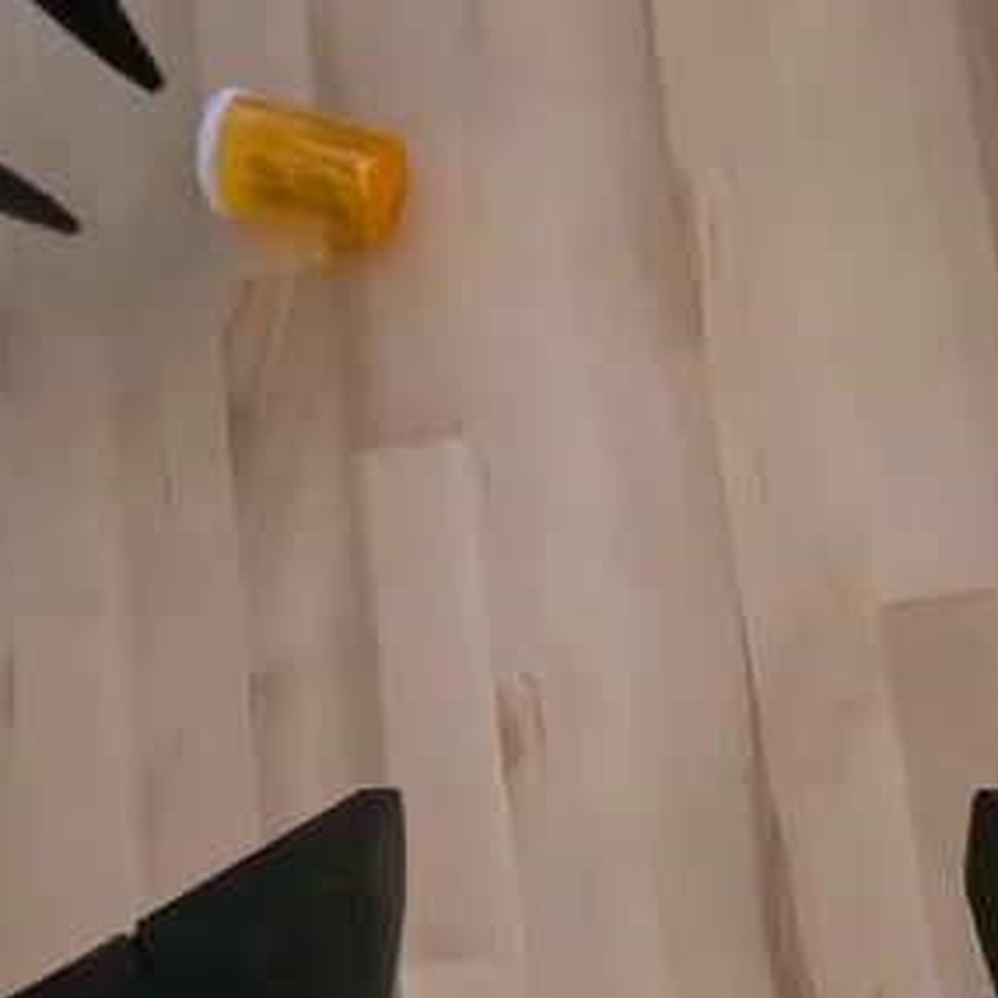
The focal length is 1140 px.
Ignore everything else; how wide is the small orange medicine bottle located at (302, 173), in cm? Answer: About 4.2 cm.
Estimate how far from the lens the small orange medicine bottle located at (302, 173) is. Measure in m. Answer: Maybe 0.409 m.
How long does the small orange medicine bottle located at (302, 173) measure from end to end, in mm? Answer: 73 mm, roughly.
